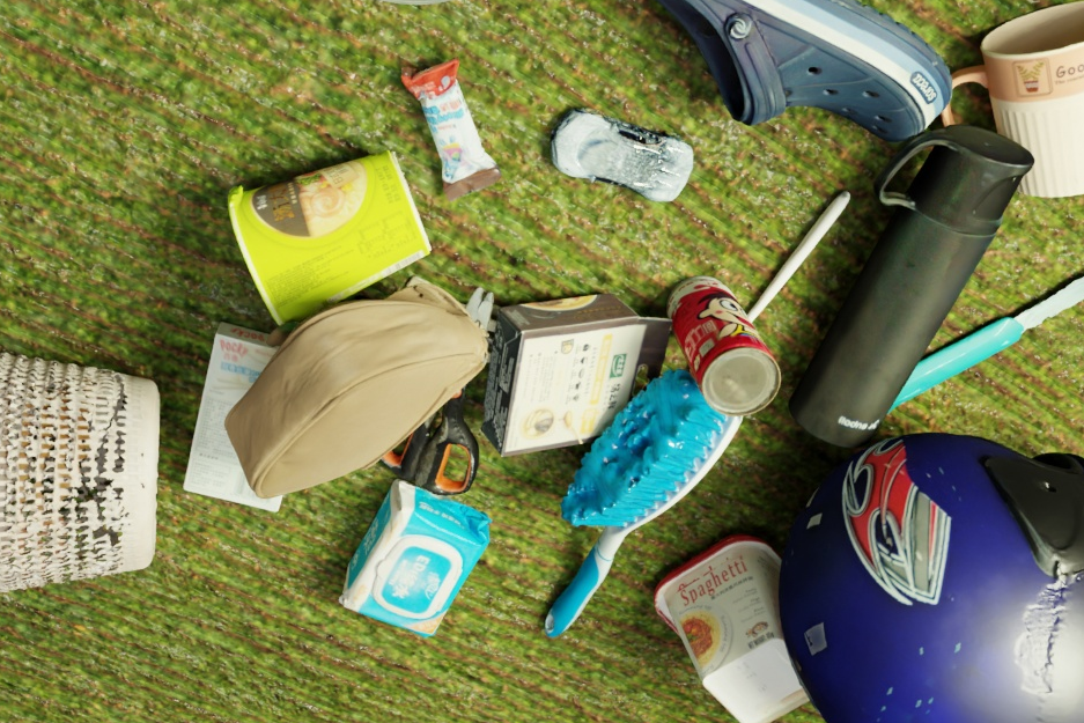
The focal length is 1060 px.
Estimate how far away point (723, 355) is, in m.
0.749
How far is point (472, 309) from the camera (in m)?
0.807
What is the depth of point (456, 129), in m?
0.751
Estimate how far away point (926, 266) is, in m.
0.734
